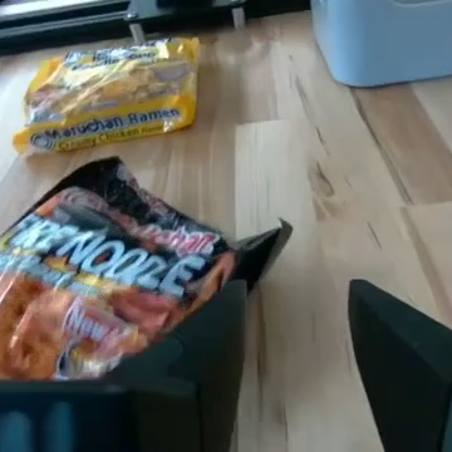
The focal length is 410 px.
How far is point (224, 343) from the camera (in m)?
0.07
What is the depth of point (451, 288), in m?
0.18
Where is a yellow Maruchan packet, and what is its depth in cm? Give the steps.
Pixel: (108, 94)
Endpoints: (24, 107), (194, 84)
Span in pixels = √((194 - 24)² + (107 - 84)²) = 172 px
True span ≈ 12.4 cm
Distance = focal length · true span / span in pixels = 410 · 12.4 / 172 = 29.6 cm
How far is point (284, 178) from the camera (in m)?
0.25
